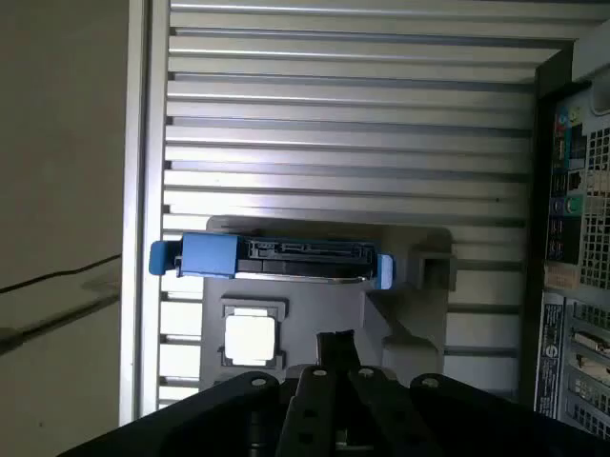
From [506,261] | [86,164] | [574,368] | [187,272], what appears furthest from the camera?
[86,164]

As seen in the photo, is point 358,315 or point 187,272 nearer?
point 187,272

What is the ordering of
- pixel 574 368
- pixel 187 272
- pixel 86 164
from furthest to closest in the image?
1. pixel 86 164
2. pixel 574 368
3. pixel 187 272

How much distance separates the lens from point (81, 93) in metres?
1.152

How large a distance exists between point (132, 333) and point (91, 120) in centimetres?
105.0

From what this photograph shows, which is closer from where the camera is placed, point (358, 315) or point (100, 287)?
point (358, 315)

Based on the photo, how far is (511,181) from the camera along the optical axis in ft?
1.079

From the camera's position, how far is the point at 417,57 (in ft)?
1.076

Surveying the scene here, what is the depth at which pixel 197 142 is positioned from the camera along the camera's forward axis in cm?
33.6

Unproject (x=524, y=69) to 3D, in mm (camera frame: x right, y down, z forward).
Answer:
(192, -144, 326)

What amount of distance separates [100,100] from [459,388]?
1.320m

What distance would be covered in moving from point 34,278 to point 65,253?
0.416ft

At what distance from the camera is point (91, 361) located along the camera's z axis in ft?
3.833

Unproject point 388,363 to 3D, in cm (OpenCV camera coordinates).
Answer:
(4.2, 6.6, 19.1)

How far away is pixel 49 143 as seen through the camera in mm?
1162

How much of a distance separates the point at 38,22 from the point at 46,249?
706 mm

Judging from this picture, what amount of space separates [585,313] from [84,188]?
1266 mm

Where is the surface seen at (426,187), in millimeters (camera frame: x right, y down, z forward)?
(107, -41, 331)

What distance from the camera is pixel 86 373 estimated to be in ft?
3.840

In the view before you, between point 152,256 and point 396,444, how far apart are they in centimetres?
13.6

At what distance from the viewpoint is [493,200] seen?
330 mm

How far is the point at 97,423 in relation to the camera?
3.859 ft

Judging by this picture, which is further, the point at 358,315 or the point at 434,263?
the point at 358,315
